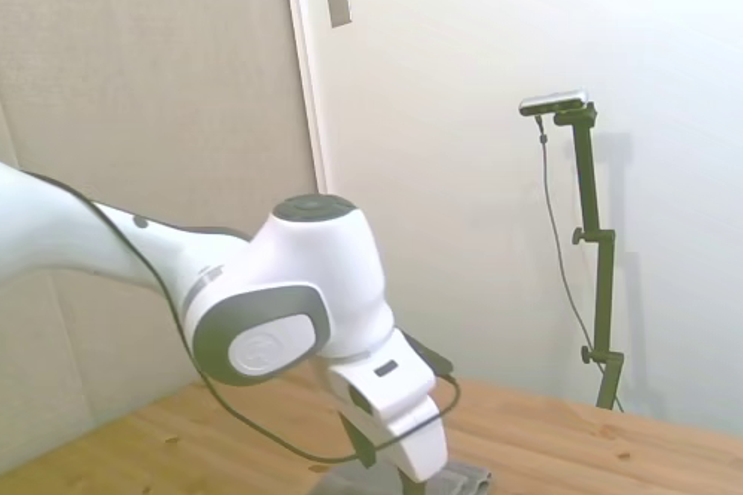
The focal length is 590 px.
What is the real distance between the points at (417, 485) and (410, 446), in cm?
11.1
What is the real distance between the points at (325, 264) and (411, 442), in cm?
17.1
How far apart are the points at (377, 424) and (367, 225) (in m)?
0.192
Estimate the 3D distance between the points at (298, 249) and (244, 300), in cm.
5.7
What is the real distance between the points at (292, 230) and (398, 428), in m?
0.190
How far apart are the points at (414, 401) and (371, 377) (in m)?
0.042
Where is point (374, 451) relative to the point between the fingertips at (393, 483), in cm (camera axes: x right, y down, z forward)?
-2.1, -2.9, 2.6
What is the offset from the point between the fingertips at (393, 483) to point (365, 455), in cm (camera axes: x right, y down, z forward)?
-3.2, -2.6, 1.9
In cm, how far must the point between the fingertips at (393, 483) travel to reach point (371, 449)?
4.6
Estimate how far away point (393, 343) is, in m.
0.532
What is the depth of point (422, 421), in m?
0.506
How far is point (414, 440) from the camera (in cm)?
50.3
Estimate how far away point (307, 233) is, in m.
0.457
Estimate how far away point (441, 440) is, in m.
0.519
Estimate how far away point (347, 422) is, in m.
0.657
